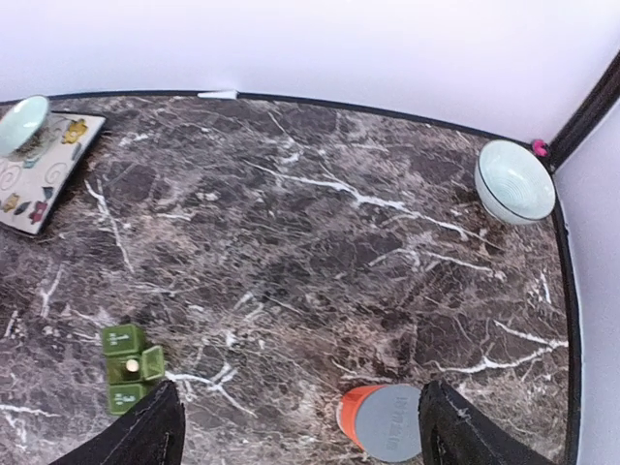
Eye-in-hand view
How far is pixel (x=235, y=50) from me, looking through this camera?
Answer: Somewhere near 0.411 meters.
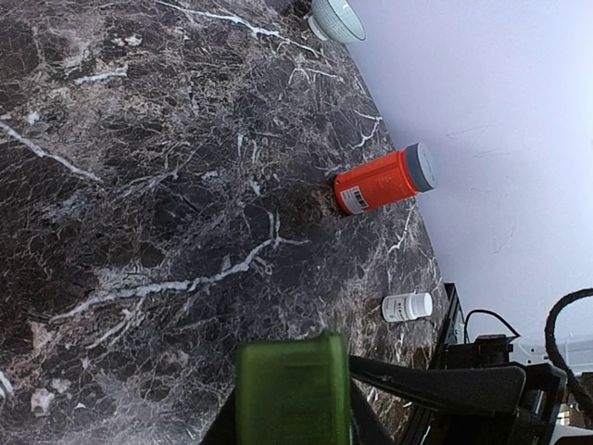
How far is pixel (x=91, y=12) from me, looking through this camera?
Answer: Somewhere near 0.178 meters.
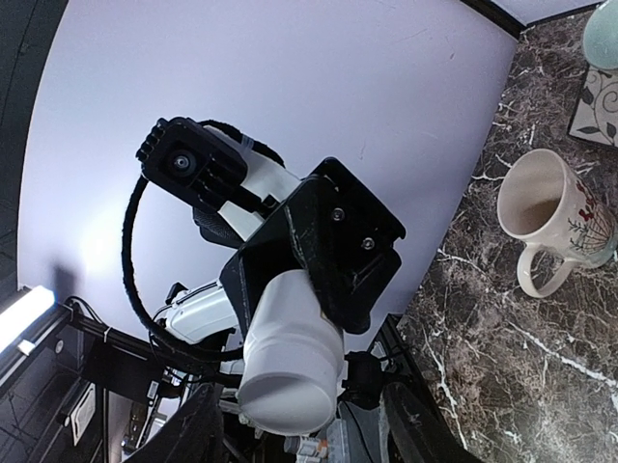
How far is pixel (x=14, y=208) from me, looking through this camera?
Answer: Somewhere near 2.175 meters.
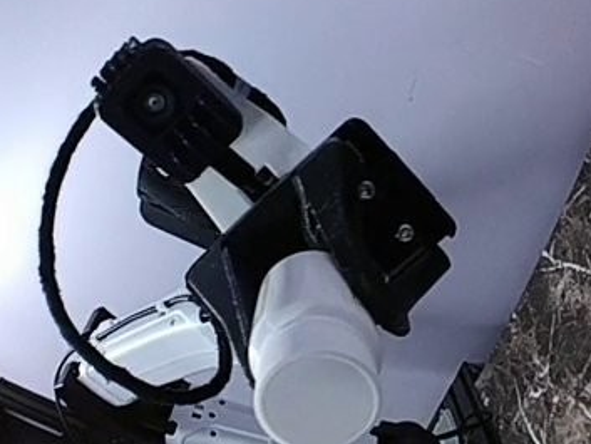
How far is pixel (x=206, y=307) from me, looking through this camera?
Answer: Somewhere near 0.201 meters.
